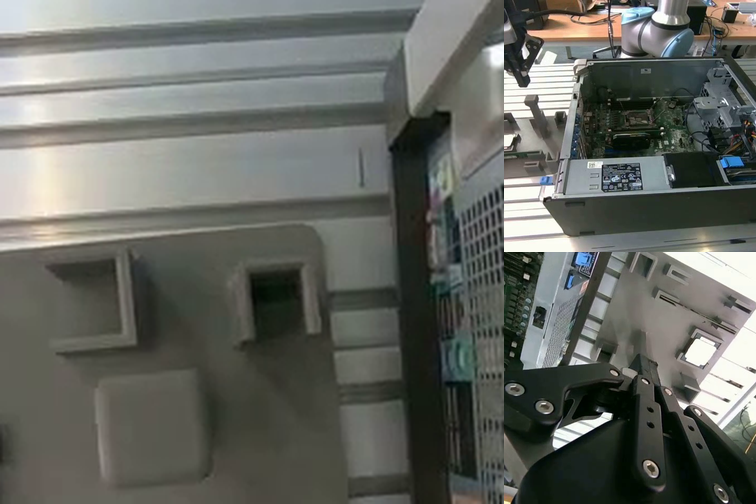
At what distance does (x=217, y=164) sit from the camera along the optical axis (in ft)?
1.262

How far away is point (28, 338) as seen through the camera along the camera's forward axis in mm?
363

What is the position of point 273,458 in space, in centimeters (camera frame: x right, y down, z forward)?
(0.9, 8.6, 36.1)

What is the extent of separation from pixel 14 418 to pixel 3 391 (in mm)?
12

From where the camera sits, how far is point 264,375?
0.366m

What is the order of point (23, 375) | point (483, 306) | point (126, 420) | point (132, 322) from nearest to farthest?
point (126, 420) < point (483, 306) < point (132, 322) < point (23, 375)

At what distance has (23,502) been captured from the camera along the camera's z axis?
13.88 inches

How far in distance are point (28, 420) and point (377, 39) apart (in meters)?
0.220

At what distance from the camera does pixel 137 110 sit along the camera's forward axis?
387mm

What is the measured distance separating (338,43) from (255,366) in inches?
5.67

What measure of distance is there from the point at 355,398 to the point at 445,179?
98mm

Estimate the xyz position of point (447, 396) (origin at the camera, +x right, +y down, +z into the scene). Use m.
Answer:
(0.078, 0.058, 0.349)

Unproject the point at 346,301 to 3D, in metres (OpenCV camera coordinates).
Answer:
(0.040, 0.022, 0.378)

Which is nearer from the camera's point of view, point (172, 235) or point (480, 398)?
point (480, 398)

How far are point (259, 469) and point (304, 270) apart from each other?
0.088 m

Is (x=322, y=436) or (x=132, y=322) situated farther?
(x=322, y=436)

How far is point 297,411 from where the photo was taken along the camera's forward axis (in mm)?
365

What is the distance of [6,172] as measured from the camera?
14.97 inches

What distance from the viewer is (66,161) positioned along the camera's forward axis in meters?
0.382

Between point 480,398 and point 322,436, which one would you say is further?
point 322,436

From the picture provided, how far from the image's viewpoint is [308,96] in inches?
15.40

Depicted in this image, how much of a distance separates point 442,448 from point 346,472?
0.137 ft

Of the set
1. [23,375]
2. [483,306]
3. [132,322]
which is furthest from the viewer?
[23,375]
